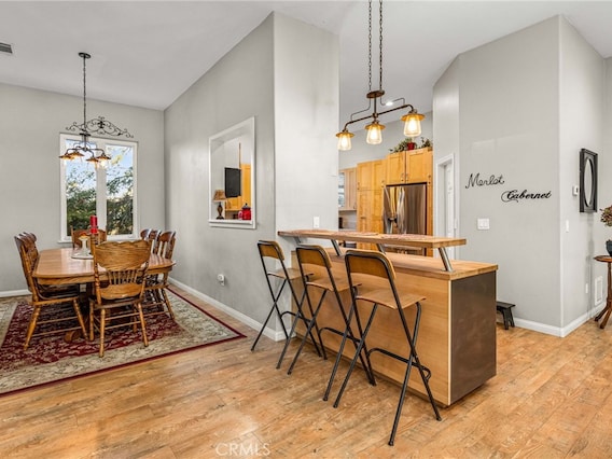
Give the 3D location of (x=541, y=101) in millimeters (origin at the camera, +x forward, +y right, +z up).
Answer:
(3543, 2328, 1264)

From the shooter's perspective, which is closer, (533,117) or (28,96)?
(533,117)

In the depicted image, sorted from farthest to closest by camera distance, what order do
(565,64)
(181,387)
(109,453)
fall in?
1. (565,64)
2. (181,387)
3. (109,453)

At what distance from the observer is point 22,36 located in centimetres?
380

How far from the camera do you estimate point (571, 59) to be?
11.8 ft

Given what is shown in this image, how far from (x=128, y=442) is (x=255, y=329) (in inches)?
72.9

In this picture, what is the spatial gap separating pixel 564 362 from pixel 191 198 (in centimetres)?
480

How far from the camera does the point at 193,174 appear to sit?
5.25 metres

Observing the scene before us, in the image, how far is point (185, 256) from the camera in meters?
5.48

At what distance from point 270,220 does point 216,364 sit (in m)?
1.38

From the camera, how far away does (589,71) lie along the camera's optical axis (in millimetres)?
4007

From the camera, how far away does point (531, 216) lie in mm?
3662

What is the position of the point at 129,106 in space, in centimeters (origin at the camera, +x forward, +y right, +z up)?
(614, -307, 215)

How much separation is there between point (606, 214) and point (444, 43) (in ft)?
8.26

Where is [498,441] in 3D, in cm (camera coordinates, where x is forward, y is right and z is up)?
(190, 102, -113)

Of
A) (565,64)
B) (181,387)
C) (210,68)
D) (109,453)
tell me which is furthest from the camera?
(210,68)

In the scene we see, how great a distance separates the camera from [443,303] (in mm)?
2138

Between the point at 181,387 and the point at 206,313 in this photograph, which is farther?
the point at 206,313

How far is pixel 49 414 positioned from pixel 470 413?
2540mm

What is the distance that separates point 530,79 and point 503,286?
2.16 meters

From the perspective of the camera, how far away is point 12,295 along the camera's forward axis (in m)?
5.19

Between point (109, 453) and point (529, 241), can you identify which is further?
point (529, 241)

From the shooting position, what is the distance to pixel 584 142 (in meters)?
3.90
